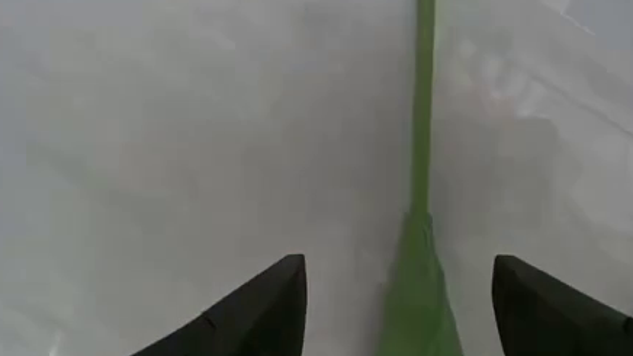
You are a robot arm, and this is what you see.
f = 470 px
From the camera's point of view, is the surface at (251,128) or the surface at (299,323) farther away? the surface at (251,128)
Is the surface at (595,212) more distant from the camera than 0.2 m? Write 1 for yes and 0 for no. 0
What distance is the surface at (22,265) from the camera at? 0.143 m
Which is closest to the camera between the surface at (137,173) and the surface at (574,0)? the surface at (574,0)
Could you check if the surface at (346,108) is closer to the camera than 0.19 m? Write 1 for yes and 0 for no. 1
